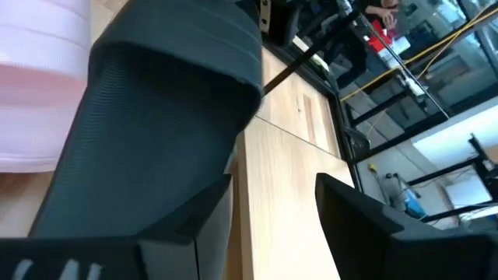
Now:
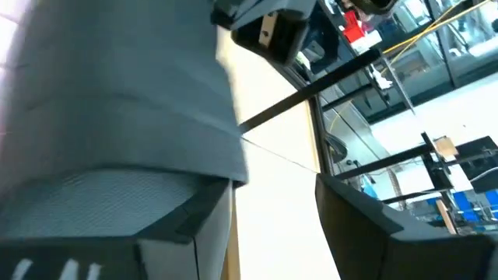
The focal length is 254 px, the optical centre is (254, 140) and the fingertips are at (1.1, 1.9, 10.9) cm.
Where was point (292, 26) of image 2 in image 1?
[285, 7]
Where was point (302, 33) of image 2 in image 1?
[294, 15]
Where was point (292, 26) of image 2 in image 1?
[284, 8]
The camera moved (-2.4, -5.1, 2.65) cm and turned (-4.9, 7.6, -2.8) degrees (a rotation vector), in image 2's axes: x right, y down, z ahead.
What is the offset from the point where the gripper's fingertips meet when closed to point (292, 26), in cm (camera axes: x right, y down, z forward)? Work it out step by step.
Same point in image 1: (285, 7)
Lens distortion: small
Without the rotation = (285, 7) rotated by (4.9, -7.6, 2.8) degrees = (259, -20)
Disparity in y = -20 - 26 = -46 px
Pixels from centre = -20 - 140 = -160 px
Depth = (focal length × move down - pixels from centre × move ahead) / disparity = (254 × (-5.1) - (-160) × 2.65) / (-46) = (-1295.4 - (-424)) / (-46) = -871.4 / (-46) = 18.9 cm
Right of the camera = (x - centre x) × depth / focal length = (292 - 254) × 18.9 / 254 = 2.8 cm
Down from the camera = (y - centre y) × depth / focal length = (26 - 140) × 18.9 / 254 = -8.5 cm
From the fingertips = (right, down, depth) - fingertips = (2.8, -8.5, 18.9) - (1.1, 1.9, 10.9) = (1.7, -10.4, 8.0) cm
Would closing now pinch that exact spot? no
